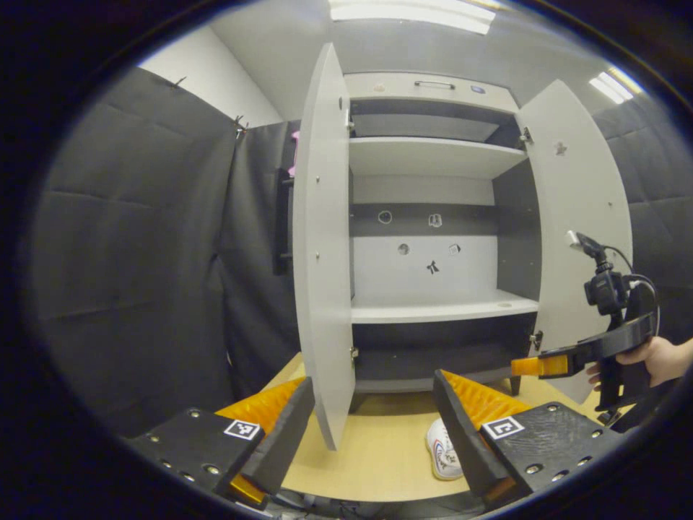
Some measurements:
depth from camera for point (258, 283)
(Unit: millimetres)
about 800 millimetres
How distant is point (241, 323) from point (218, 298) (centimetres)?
about 14.5 centimetres
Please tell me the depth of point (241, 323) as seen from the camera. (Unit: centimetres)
about 80.3 centimetres
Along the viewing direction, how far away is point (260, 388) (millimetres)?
about 795 millimetres
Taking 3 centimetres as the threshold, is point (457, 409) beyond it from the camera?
yes
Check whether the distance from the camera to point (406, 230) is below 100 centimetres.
yes
